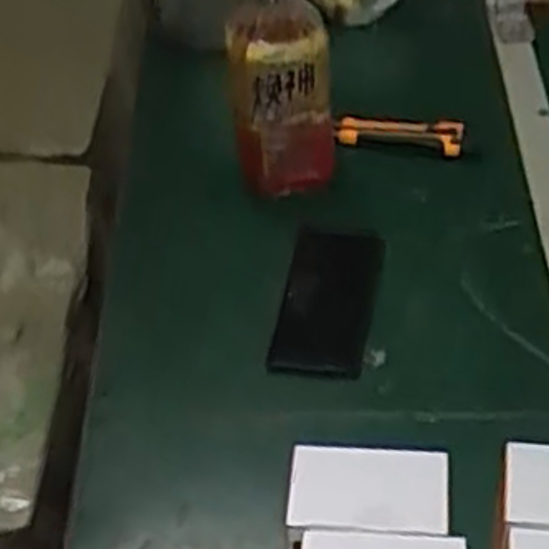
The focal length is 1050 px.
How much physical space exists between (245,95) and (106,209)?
0.313 meters

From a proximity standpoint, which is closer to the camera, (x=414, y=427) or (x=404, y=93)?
(x=414, y=427)

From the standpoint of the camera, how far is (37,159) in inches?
50.52

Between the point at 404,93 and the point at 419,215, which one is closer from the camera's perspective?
the point at 419,215

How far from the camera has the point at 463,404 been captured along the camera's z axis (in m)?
0.840

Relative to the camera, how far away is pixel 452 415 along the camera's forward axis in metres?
0.835

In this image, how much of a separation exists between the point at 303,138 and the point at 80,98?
426mm

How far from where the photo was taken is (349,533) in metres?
0.624

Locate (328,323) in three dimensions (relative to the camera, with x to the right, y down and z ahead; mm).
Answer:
(49, 45, 965)

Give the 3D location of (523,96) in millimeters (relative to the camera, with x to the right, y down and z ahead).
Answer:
(253, -178, 1089)

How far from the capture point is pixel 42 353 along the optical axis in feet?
3.522

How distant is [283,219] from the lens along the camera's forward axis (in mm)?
985

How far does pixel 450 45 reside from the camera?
3.689 ft

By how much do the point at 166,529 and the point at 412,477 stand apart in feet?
0.735

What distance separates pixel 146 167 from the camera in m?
1.201

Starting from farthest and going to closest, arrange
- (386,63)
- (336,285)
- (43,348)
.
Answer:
(386,63) → (43,348) → (336,285)

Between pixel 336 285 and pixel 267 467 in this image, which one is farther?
pixel 336 285

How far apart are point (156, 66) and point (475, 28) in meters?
0.351

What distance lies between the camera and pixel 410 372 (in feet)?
2.816

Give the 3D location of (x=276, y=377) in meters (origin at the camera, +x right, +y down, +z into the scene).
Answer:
(0.002, 0.085, 0.861)

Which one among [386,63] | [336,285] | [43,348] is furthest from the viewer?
[386,63]

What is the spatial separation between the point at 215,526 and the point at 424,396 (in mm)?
205

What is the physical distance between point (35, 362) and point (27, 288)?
91 millimetres
